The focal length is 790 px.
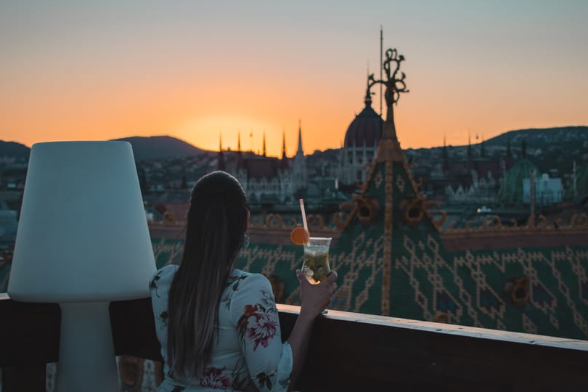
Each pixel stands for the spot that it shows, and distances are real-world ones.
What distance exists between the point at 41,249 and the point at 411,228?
12.1 meters

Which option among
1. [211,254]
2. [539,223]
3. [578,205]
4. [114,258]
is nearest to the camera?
[211,254]

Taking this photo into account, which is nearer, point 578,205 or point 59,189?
point 59,189

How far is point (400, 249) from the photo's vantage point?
1501cm

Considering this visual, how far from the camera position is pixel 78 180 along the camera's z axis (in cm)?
382

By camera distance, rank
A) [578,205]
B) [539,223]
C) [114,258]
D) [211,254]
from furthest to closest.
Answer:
[578,205] → [539,223] → [114,258] → [211,254]

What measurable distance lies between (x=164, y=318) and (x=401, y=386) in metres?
0.94

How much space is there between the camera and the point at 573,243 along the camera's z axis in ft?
58.5

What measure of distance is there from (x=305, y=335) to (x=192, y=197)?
0.67m

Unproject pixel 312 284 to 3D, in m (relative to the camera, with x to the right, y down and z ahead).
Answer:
(0.07, 0.34, 3.06)

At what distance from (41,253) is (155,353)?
0.72 m

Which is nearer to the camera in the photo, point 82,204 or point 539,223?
point 82,204

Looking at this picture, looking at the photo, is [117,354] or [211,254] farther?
[117,354]

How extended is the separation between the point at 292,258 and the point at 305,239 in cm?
1353

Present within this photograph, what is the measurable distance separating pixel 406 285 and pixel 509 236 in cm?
368

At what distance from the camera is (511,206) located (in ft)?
230

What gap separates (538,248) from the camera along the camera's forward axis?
56.4 feet

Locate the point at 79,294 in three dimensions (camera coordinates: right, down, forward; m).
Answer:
(-1.00, 0.46, 3.72)

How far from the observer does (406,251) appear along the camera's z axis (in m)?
15.1

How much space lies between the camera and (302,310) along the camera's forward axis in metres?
3.04

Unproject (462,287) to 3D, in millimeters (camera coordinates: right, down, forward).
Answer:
(3276, 1783, 15320)

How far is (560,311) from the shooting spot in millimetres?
16208

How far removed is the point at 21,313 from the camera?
3981 mm
